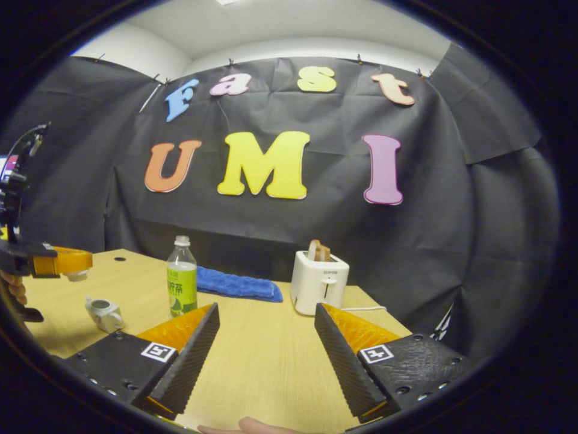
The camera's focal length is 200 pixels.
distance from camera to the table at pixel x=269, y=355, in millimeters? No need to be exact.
260

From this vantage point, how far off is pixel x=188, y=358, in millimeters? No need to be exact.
62

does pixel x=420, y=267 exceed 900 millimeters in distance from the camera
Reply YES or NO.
NO

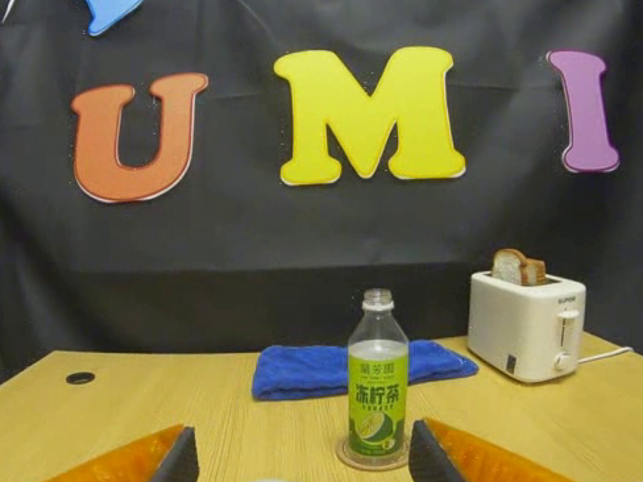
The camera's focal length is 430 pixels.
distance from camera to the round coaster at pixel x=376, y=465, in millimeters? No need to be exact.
363

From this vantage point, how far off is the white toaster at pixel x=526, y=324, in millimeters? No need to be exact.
512

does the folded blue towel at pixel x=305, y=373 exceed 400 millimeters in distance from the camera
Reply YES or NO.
YES

